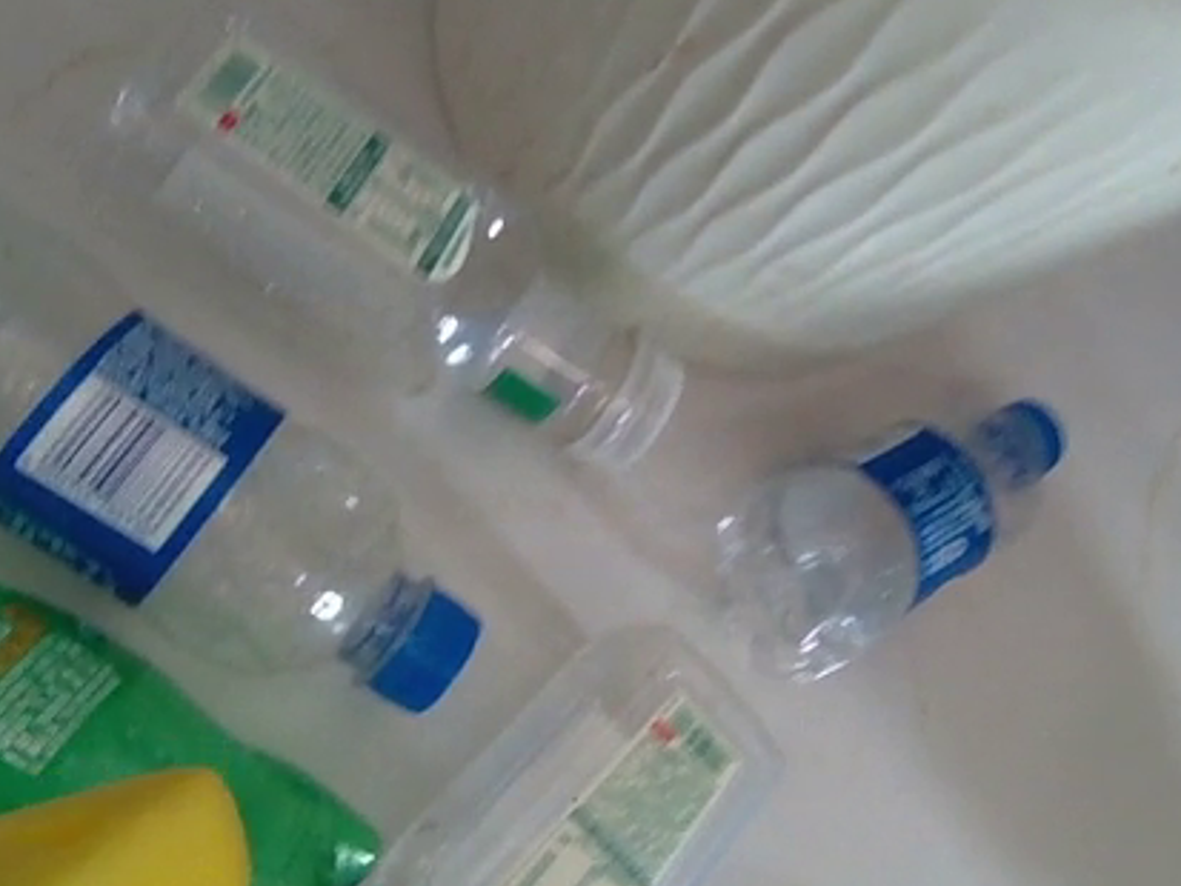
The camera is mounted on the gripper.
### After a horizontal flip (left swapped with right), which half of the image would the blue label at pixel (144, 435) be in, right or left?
right

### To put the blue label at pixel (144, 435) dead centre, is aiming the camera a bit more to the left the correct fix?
yes

